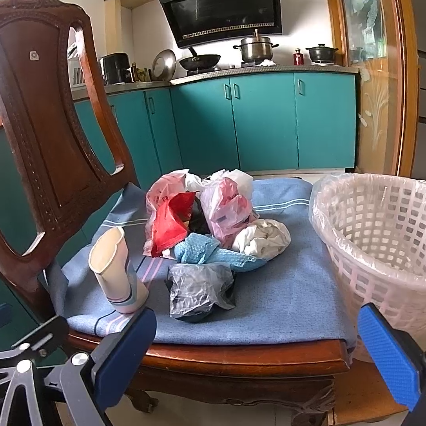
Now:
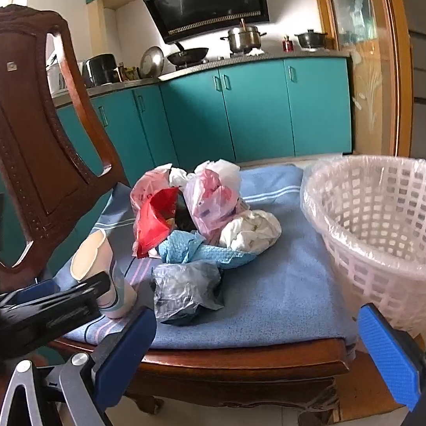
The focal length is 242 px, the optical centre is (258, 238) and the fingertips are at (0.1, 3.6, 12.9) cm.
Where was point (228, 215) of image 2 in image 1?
[242, 222]
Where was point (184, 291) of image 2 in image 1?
[201, 290]
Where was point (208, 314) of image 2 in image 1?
[220, 312]
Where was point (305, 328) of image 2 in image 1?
[310, 329]
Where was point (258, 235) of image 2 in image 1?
[269, 243]
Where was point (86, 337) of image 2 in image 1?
[95, 330]
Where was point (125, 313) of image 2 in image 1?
[137, 308]
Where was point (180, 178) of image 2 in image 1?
[195, 184]
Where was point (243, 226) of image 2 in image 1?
[256, 233]
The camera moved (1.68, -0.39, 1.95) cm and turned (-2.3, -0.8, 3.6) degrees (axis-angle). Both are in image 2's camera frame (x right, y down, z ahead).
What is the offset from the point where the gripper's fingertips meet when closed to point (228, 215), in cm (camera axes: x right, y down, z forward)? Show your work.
Same point in image 1: (242, 222)
Lens distortion: small
Corrected for the turn = (242, 222) rotated by (2.3, 0.8, -3.6) degrees = (244, 213)
Disparity in x = 244 - 228 = 16 px
Pixels from centre = 244 - 258 = -14 px
Depth = (focal length · move right - pixels from centre · move ahead) / disparity = (242 · 1.68 - (-14) · 1.95) / 16 = (406.56 - (-27.3)) / 16 = 433.86 / 16 = 27.1 cm
Right of the camera = (x - centre x) · depth / focal length = (228 - 258) · 27.1 / 242 = -3.4 cm
Down from the camera = (y - centre y) · depth / focal length = (215 - 238) · 27.1 / 242 = -2.6 cm
From the fingertips = (right, down, depth) - fingertips = (-3.4, -2.6, 27.1) - (0.1, 3.6, 12.9) = (-3.5, -6.2, 14.2) cm
Would the fingertips close on that exact spot? no
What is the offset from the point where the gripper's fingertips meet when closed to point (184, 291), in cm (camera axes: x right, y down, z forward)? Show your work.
Same point in image 1: (201, 290)
Lens distortion: small
Corrected for the turn = (201, 290) rotated by (2.3, 0.8, -3.6) degrees = (208, 283)
Disparity in x = 208 - 184 = 24 px
Pixels from centre = 208 - 258 = -50 px
Depth = (focal length · move right - pixels from centre · move ahead) / disparity = (242 · 1.68 - (-50) · 1.95) / 24 = (406.56 - (-97.5)) / 24 = 504.06 / 24 = 21.0 cm
Right of the camera ≈ -6.8 cm
Down from the camera ≈ 4.8 cm
From the fingertips = (right, down, depth) - fingertips = (-6.8, 4.8, 21.0) - (0.1, 3.6, 12.9) = (-6.9, 1.2, 8.1) cm
Would the fingertips close on that exact spot? no
